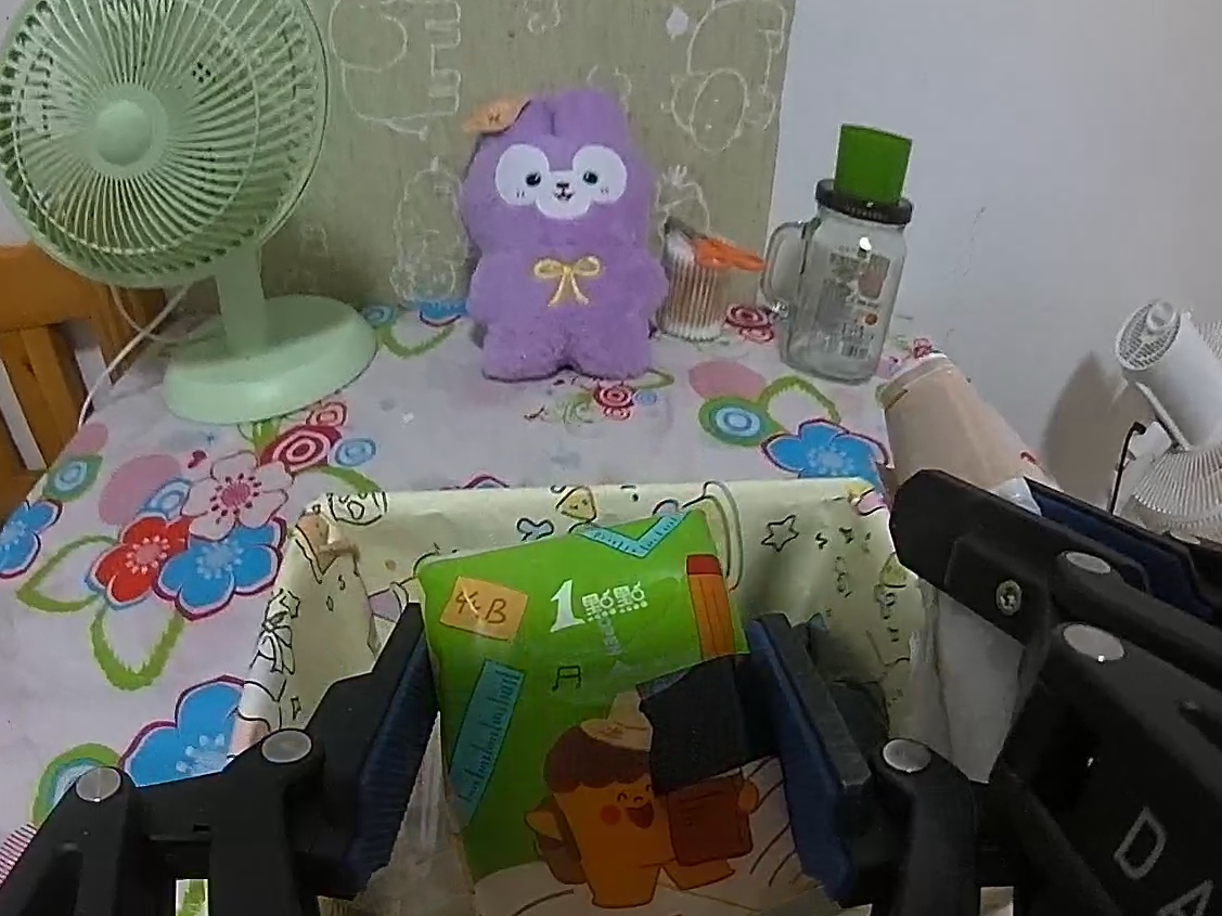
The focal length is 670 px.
- Imagine a barrier running down the left edge of the frame. Which would be nearer to it sideways, the purple plush toy @ (567, 285) or the green lid @ (867, 158)?
- the purple plush toy
- Which has less clearance from the photo's bottom edge, the orange-green tissue pack @ (542, 637) or the green fan @ (157, 104)?
- the orange-green tissue pack
- If the photo is rotated 180 degrees, on which side of the green fan @ (157, 104) does the orange-green tissue pack @ (542, 637) appear, right or left?
- left
- A snug case is made for the purple plush toy @ (567, 285) and another for the green lid @ (867, 158). Which case should the gripper reach for to store the green lid @ (867, 158), the smaller box or the bigger box?
- the smaller box
- Suppose someone insists the green fan @ (157, 104) is not closer to the camera than the green lid @ (867, 158). Are they wrong or right?
- wrong
- Would a block dropped immediately to the image-right of the green lid @ (867, 158) crowd the space between the green lid @ (867, 158) and the orange-green tissue pack @ (542, 637)?
- no
